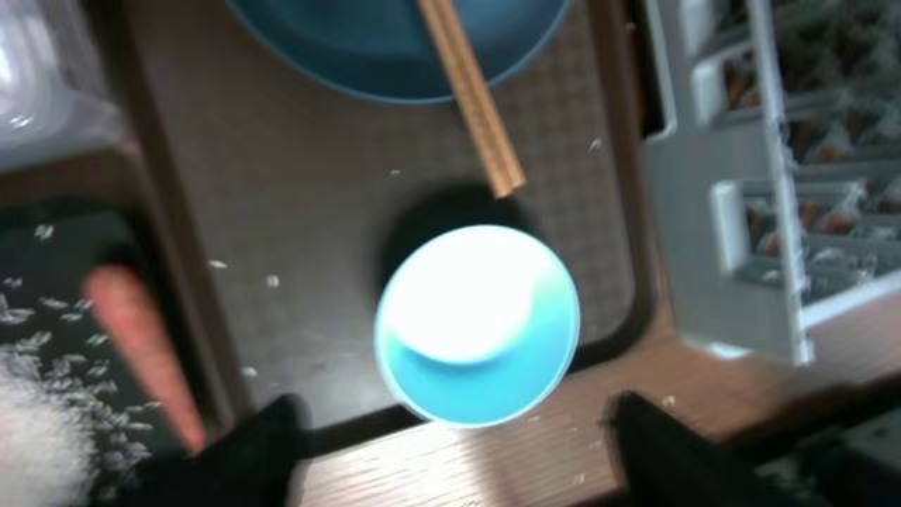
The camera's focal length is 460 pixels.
How long do you think the carrot is? Use a full sentence.
The actual length of the carrot is close to 109 mm.
camera to the light blue bowl distance pls
Use a full sentence.
From the lens, the light blue bowl is about 310 mm away.
Estimate the carrot's real width, not how big it looks in the image. Tell me briefly.
The width of the carrot is 26 mm.
Please determine how far apart the serving tray at (282,211) and the carrot at (141,351) are. Use a full sentence.
Taking depth into account, the serving tray and the carrot are 107 mm apart.
